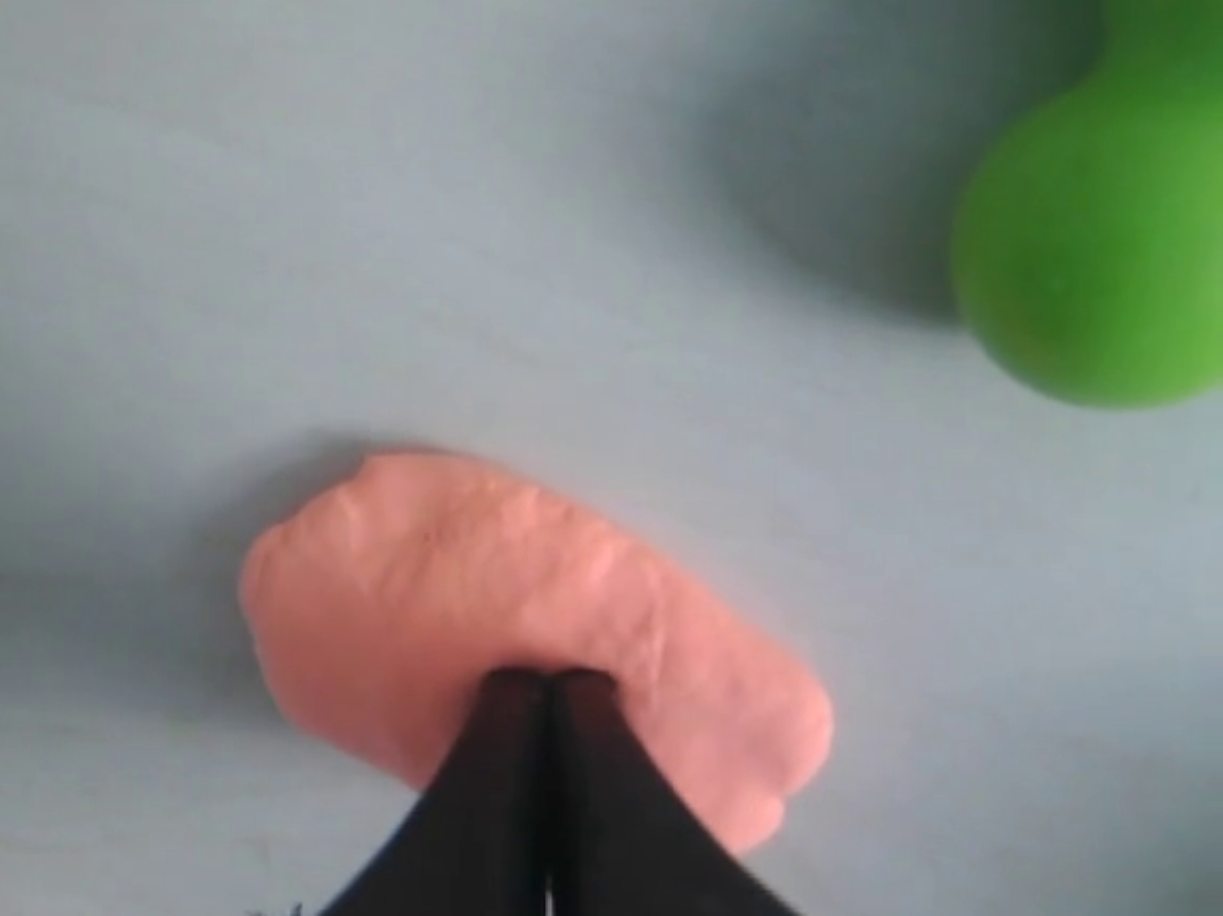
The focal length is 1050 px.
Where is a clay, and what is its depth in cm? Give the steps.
Position in the image: (435, 574)
Edge pixels: (270, 530), (788, 794)
Size in pixels = sqrt((788 - 270)^2 + (794 - 530)^2) = 581 px
Physical size: about 6.7 cm
Distance = focal length * physical size / size in pixels = 1050 * 6.7 / 581 = 12.1 cm
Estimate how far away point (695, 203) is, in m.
0.11
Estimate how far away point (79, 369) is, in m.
0.12
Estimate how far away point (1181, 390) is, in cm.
9.5
